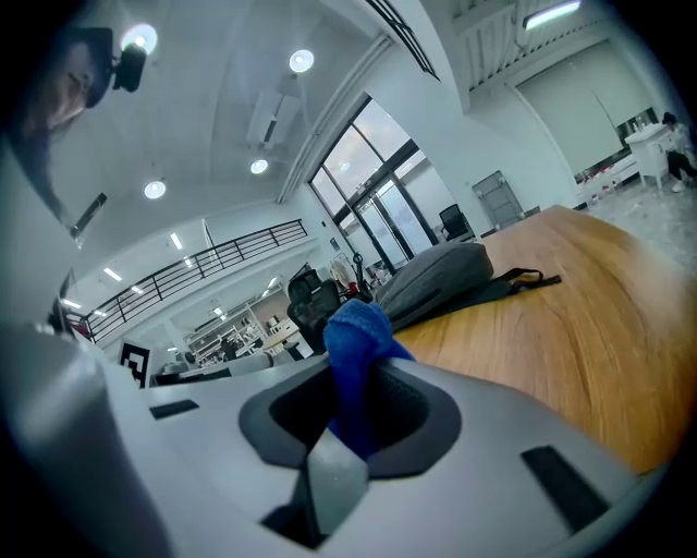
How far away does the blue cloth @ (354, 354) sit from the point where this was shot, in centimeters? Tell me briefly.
Looking through the camera, the blue cloth @ (354, 354) is about 8.9 cm away.
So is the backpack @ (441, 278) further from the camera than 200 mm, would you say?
Yes
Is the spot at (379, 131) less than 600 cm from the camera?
Yes
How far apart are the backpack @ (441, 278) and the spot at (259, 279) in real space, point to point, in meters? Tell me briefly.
The segment joining the backpack @ (441, 278) and the spot at (259, 279) has a length of 5.852 m.
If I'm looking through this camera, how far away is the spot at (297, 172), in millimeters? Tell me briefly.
In this image, the depth of the spot at (297, 172) is roughly 4997 mm.
